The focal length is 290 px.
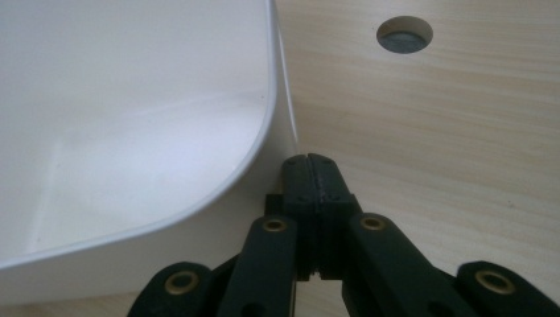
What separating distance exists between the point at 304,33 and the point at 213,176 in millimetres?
171

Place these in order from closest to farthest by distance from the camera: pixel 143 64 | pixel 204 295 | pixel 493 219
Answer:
1. pixel 204 295
2. pixel 493 219
3. pixel 143 64

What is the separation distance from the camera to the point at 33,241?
0.814ft

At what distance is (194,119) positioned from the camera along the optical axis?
0.891 ft

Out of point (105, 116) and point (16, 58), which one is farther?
point (105, 116)

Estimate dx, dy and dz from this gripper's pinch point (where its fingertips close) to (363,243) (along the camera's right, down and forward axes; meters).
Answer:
(0.010, 0.012, -0.049)

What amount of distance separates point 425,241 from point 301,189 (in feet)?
0.48

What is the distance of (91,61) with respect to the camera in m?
0.25

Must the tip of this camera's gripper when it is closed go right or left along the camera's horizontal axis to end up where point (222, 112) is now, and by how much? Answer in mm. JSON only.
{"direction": "left", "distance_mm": 62}

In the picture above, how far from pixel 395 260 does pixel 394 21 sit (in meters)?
0.29

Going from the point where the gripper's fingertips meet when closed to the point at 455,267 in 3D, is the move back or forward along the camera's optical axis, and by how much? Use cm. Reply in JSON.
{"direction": "forward", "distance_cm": 6.8}

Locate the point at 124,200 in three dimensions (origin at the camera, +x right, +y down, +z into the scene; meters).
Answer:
(-0.135, 0.037, 0.249)

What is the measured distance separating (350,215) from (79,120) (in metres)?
0.31

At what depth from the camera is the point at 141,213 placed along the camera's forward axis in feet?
0.79

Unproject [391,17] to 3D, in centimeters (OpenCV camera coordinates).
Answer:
(11.0, -13.7, 27.9)

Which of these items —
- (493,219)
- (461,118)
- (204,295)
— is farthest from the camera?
(461,118)

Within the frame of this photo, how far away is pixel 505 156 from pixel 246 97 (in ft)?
0.69

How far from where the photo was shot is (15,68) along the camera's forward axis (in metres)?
0.23

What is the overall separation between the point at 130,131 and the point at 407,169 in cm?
25.2

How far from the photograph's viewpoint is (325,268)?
0.08 metres

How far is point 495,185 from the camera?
19.6 cm

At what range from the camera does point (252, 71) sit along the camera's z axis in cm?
25.8

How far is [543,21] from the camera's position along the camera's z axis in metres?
0.24

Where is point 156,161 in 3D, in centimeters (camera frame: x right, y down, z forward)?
(-11.2, 0.3, 26.0)

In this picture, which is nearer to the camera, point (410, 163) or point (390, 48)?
point (410, 163)

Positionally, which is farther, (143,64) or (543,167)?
(143,64)

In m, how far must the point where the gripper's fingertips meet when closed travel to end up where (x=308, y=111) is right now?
0.15
